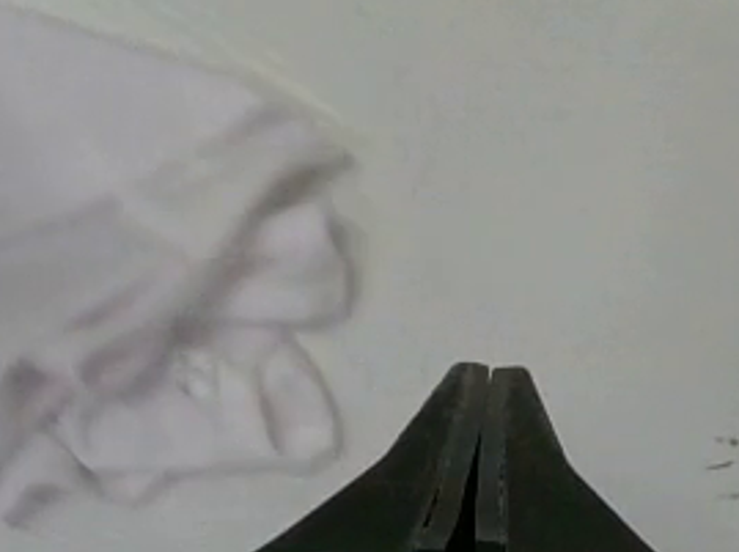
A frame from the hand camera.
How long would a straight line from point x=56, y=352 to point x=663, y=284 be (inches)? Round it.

Approx. 10 inches

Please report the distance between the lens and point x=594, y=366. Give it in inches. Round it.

Approx. 18 inches

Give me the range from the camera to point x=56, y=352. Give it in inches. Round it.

Approx. 17 inches

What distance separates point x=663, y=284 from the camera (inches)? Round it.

Approx. 18 inches

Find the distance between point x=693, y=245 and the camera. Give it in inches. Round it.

Approx. 18 inches

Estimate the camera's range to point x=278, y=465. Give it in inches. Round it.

Approx. 17 inches

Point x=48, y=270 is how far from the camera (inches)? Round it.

Approx. 18 inches

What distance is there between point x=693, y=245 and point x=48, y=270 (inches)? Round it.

Approx. 10 inches

